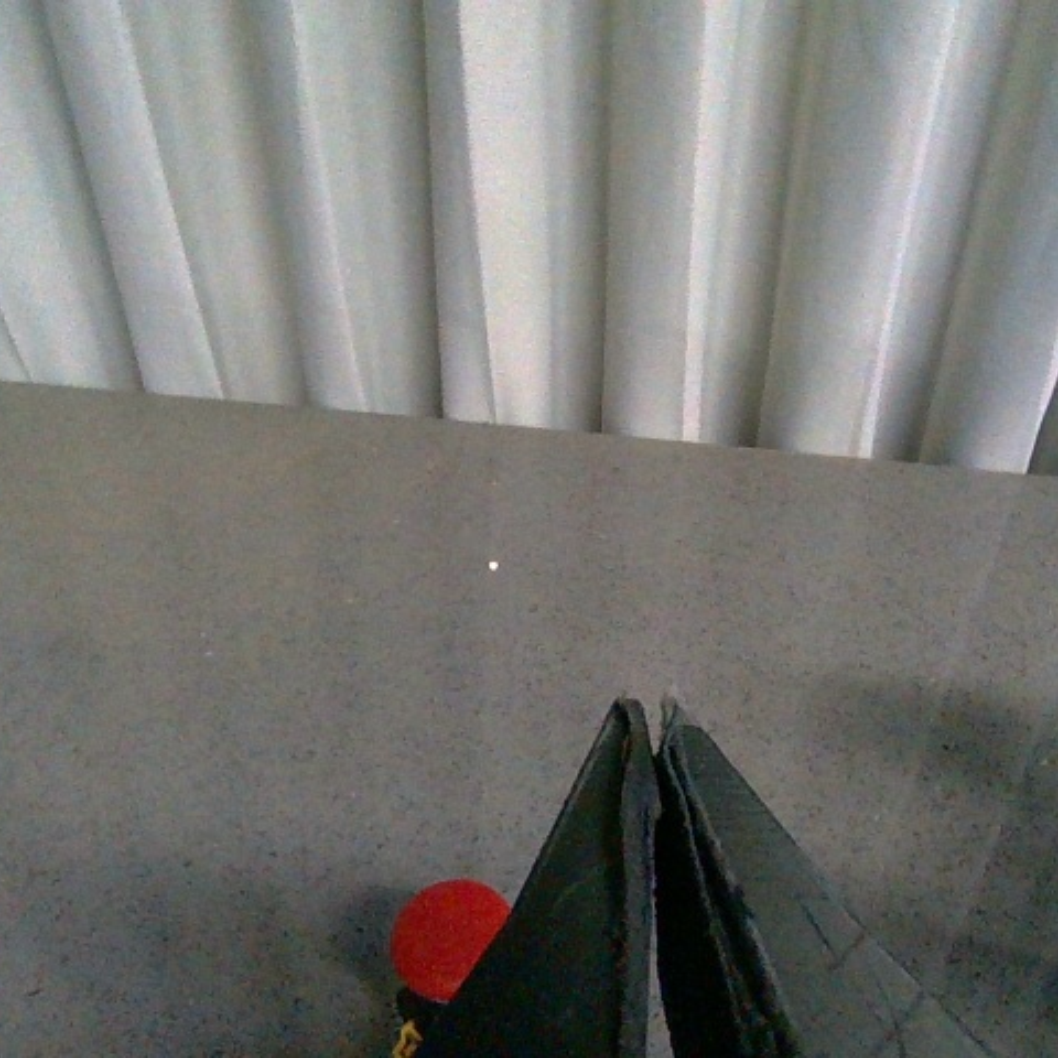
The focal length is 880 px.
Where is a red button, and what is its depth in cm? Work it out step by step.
Pixel: (450, 920)
Edge pixels: (406, 983), (476, 882)
Apparent span = √((476 − 406)² + (983 − 882)²) = 123 px
Actual span ≈ 3.6 cm
Distance = focal length × actual span ÷ apparent span = 880 × 3.6 ÷ 123 = 25.8 cm
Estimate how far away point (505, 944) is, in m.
0.064
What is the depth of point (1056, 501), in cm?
66.0
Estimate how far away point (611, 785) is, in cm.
8.2
